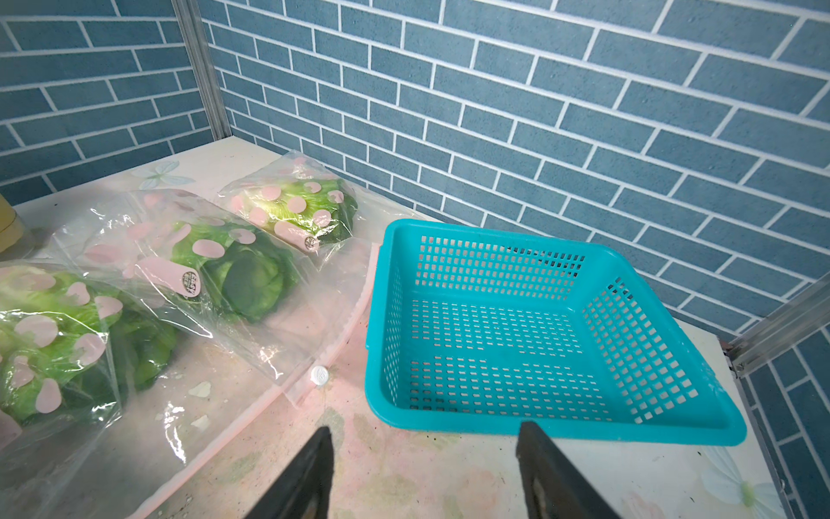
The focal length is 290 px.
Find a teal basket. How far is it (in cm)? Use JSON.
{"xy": [520, 327], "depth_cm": 44.5}
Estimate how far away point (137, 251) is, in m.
0.298
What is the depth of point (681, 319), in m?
0.523
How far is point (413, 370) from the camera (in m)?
0.365
